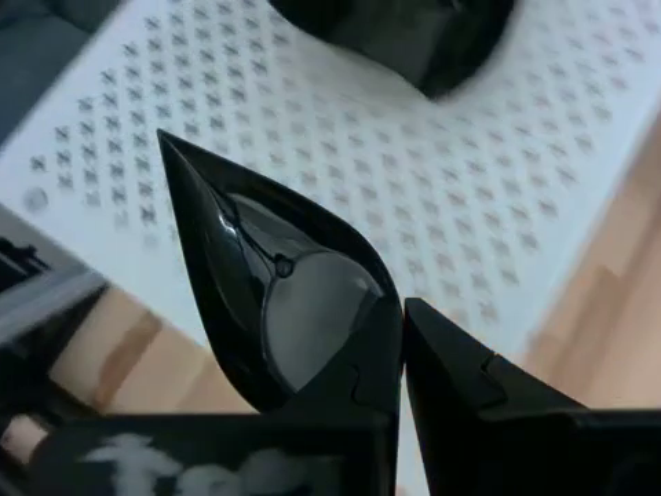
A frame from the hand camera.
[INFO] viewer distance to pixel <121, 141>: 0.200 metres
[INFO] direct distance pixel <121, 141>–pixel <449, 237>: 0.145 metres
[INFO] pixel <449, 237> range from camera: 0.173 metres
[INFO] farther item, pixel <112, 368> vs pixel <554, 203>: pixel <112, 368>
